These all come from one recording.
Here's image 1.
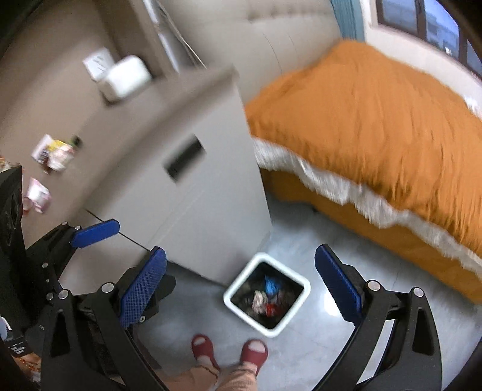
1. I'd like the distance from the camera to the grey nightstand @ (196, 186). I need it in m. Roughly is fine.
0.35
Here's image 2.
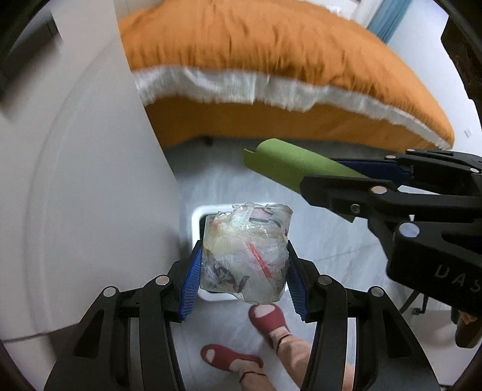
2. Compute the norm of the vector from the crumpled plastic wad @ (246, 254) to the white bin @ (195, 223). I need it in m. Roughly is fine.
0.32
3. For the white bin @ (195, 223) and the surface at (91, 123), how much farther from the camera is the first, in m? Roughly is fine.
0.27
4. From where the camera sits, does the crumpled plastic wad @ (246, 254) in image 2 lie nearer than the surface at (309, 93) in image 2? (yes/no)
Yes
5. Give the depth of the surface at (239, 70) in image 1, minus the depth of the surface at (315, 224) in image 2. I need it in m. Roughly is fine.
-0.21
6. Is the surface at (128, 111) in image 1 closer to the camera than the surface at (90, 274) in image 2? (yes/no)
No
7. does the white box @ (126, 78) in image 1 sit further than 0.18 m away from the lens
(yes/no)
Yes
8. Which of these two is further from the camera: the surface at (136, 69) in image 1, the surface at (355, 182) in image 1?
surface at (355, 182) in image 1
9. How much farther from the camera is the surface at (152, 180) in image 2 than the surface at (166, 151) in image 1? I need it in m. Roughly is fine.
0.10
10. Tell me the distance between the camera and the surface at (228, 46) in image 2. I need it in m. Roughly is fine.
0.31
